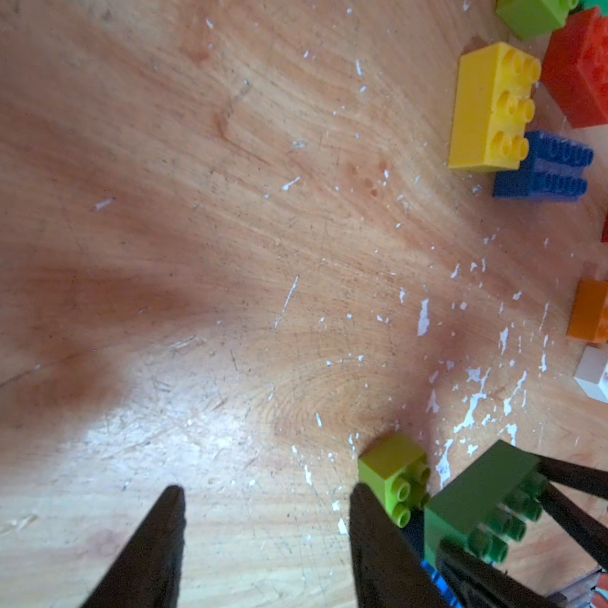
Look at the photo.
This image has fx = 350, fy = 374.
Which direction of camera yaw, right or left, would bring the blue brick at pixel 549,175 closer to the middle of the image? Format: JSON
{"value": "right"}
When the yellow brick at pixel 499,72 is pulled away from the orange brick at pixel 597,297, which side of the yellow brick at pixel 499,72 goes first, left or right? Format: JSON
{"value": "left"}
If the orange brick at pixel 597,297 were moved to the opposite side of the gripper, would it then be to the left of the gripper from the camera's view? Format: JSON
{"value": "yes"}
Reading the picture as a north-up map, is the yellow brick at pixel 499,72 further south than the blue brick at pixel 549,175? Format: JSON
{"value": "no"}
